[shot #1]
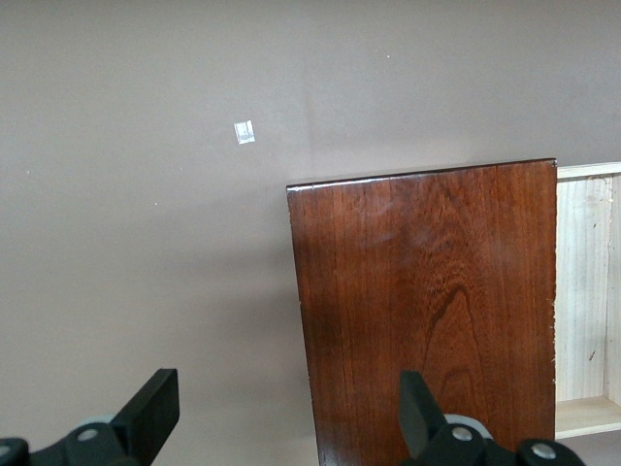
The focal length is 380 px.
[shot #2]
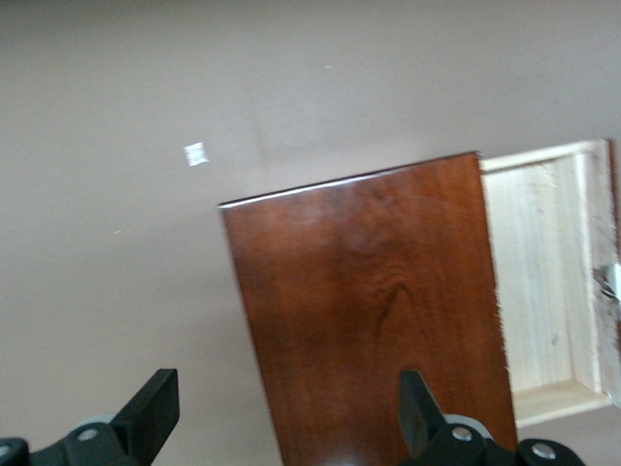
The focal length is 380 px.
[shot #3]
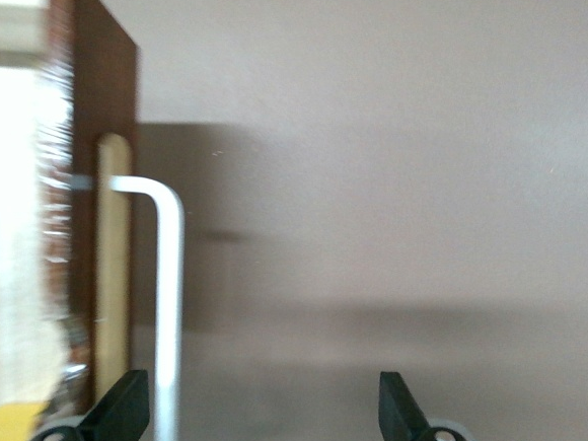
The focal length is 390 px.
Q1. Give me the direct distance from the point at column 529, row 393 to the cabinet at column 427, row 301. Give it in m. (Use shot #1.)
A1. 0.155 m

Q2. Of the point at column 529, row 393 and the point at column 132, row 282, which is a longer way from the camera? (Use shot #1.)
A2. the point at column 132, row 282

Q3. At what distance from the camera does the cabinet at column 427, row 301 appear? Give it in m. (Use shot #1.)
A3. 0.369 m

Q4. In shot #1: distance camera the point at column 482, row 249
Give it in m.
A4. 0.363 m

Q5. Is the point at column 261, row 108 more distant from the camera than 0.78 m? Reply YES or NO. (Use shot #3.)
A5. NO

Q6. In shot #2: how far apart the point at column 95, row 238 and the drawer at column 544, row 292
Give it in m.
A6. 0.636 m

